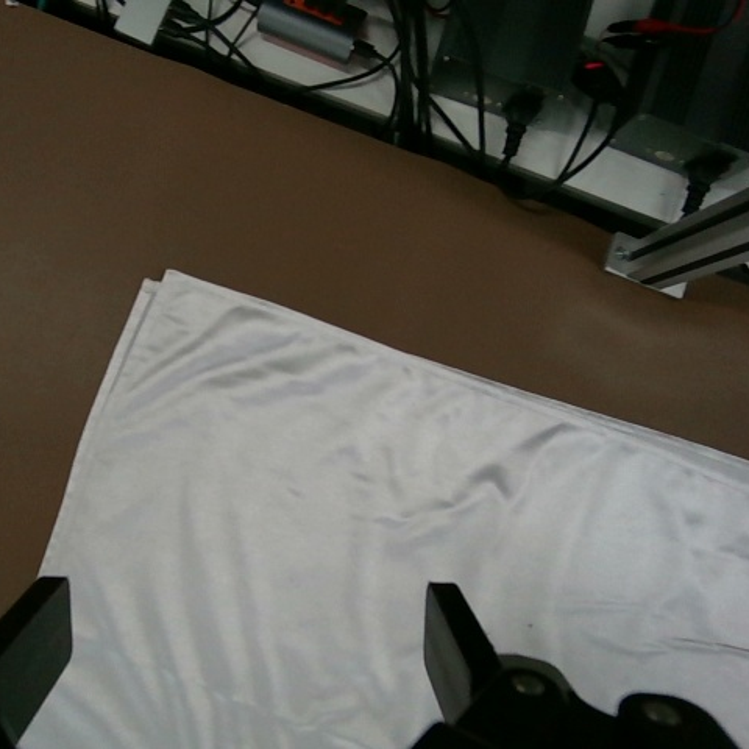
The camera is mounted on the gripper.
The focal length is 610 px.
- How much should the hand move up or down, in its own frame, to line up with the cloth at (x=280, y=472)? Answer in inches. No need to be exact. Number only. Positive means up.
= -2
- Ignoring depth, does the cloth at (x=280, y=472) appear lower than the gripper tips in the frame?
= no
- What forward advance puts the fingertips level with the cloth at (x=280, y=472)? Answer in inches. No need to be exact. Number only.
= 15
